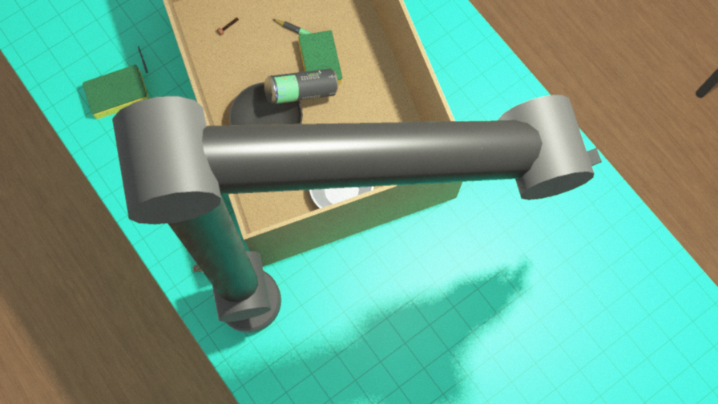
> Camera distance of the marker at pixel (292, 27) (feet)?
5.5 ft
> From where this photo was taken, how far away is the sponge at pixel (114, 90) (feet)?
5.3 ft
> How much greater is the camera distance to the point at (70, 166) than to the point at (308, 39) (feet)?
2.5 ft
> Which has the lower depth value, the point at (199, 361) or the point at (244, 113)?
The point at (244, 113)
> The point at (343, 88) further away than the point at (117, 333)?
Nope
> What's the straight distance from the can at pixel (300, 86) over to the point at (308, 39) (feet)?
0.5 ft
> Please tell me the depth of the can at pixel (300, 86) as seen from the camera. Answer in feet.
5.1 ft
